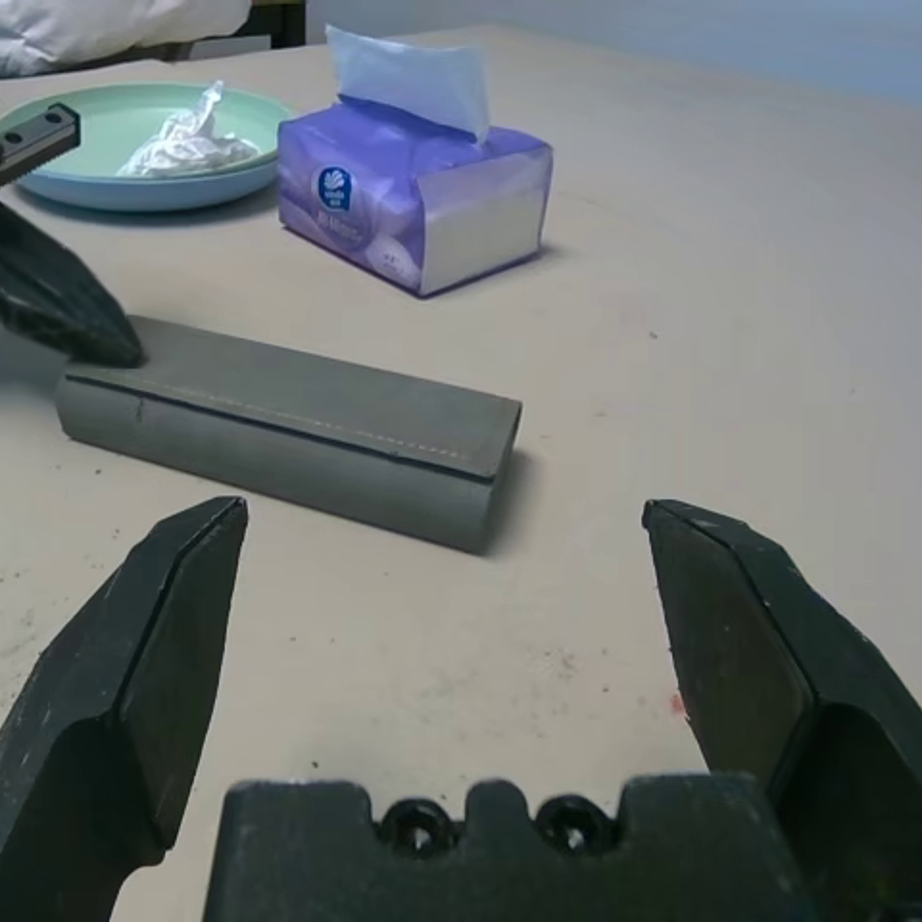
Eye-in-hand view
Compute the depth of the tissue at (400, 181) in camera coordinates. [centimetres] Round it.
36 cm
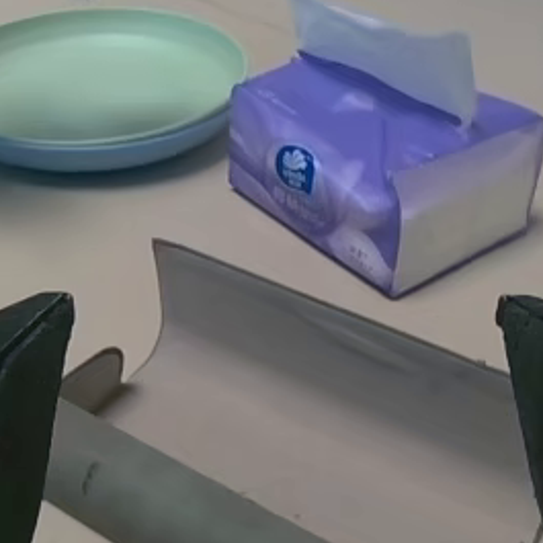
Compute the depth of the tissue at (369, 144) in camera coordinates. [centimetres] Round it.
34 cm
